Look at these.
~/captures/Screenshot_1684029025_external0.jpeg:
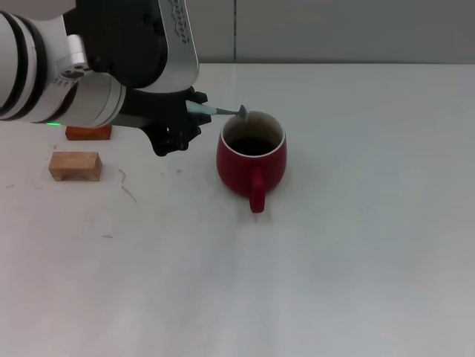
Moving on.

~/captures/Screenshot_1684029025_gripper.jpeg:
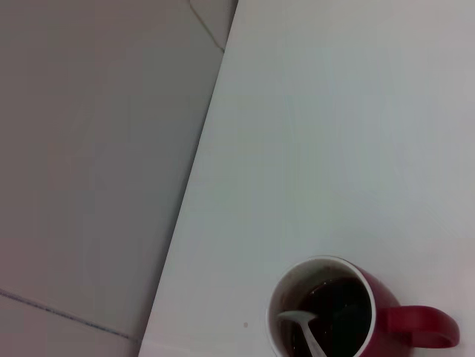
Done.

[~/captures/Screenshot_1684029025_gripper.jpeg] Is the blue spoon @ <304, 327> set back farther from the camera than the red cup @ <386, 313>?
Yes.
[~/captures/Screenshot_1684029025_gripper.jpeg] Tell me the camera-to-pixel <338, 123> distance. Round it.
Close to 49 cm.
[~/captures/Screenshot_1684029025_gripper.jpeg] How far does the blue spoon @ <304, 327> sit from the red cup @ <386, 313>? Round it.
~7 cm
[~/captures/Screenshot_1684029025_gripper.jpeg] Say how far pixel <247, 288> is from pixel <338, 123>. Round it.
~20 cm
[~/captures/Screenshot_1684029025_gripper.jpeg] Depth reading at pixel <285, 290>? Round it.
36 cm or so.
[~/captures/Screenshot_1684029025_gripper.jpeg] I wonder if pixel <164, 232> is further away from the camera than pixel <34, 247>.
Yes.
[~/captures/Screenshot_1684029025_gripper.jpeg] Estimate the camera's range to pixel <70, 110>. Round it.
43 cm.
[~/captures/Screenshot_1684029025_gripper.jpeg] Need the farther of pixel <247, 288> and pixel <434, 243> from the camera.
Pixel <247, 288> is further.
